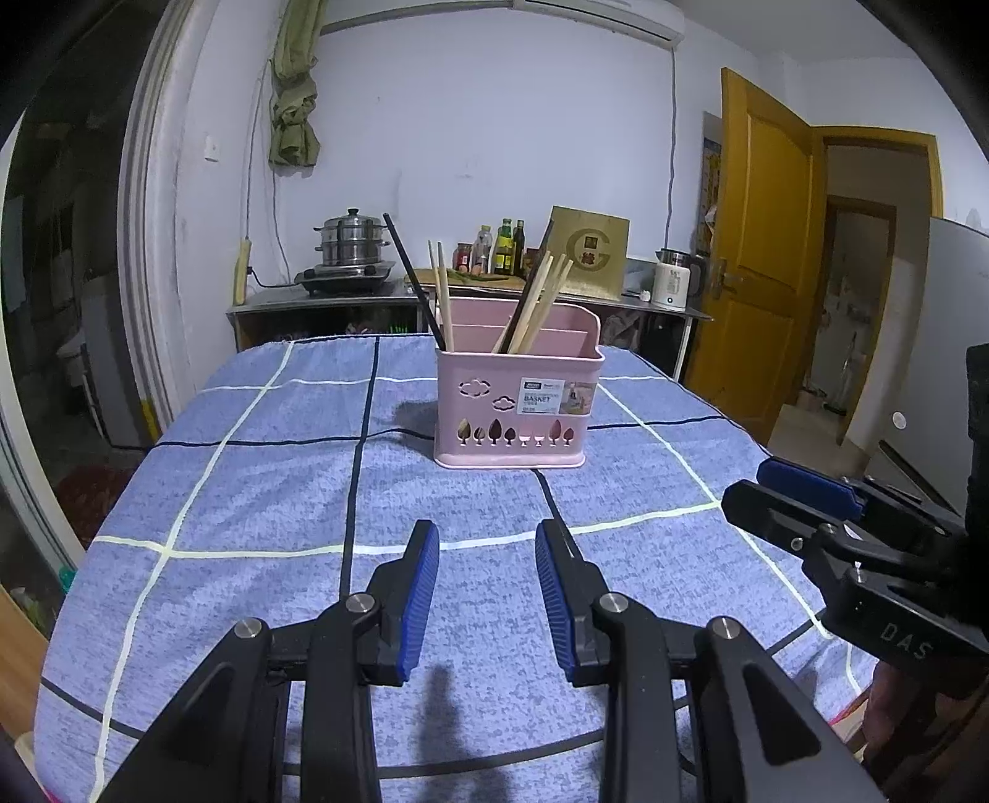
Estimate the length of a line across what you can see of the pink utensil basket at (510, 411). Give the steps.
Actual span ≈ 13.7 cm
Opposite edges: (438, 382), (595, 387)
Span in the image = √((595 - 438)² + (387 - 382)²) = 157 px
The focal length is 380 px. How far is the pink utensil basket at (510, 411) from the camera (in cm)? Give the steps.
Distance = focal length × actual span / span in the image = 380 × 13.7 / 157 = 33.2 cm
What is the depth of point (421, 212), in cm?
143.8
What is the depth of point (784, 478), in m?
0.141
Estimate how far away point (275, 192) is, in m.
1.227
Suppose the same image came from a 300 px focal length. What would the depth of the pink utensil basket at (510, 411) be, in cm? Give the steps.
Distance = focal length × actual span / span in the image = 300 × 13.7 / 157 = 26.2 cm
